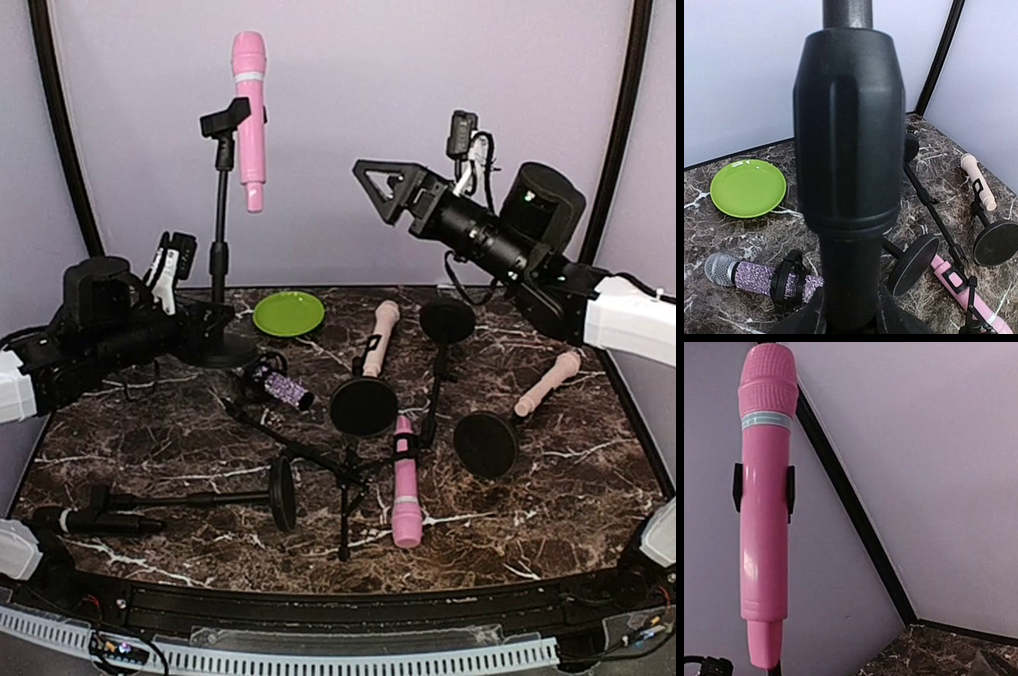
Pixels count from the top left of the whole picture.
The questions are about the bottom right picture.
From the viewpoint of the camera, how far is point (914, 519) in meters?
0.734

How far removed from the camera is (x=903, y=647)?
798 mm

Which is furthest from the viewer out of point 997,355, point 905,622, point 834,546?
point 905,622

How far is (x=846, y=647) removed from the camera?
2.729 feet

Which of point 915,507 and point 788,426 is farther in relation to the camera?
point 915,507

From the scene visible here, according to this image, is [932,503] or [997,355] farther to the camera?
[932,503]

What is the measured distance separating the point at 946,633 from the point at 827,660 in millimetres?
293

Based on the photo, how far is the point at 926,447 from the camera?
0.610m

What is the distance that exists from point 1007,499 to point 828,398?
0.442 meters

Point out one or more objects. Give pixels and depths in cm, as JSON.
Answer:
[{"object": "microphone", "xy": [764, 532], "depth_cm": 22.2}]

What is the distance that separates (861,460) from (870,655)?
503 millimetres

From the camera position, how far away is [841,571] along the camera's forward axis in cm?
84.6

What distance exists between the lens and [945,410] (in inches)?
21.19

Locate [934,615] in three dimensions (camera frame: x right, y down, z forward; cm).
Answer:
(21.7, 27.1, 84.9)

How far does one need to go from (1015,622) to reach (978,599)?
0.313ft

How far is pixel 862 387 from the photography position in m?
0.653

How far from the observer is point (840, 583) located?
2.756 feet

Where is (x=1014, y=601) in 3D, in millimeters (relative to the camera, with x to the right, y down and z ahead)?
(318, 178, 612)
